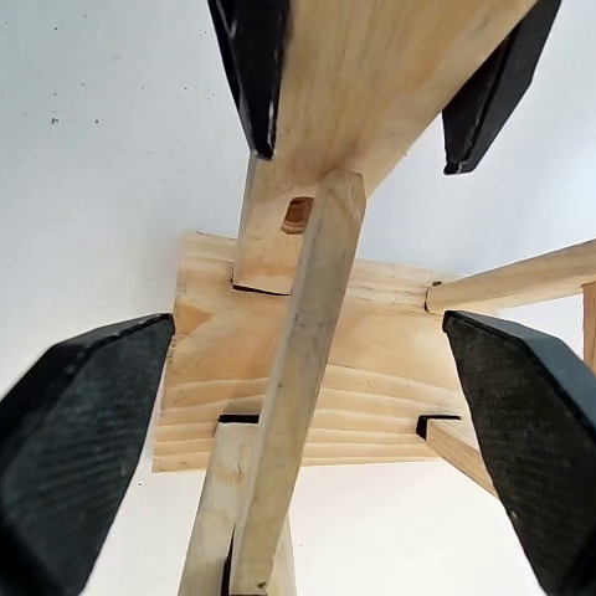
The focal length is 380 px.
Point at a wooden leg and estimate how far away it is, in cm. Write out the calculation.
Position in the image: (338, 211)
Opposite edges: (269, 378), (318, 390)
Apparent size = √((318 − 269)² + (390 − 378)²) = 50 px
True size ≈ 1.2 cm
Distance from the camera = focal length × true size / apparent size = 380 × 1.2 / 50 = 9.1 cm
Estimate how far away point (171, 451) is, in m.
0.20
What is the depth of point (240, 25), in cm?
6.7
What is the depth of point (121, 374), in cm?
7.5
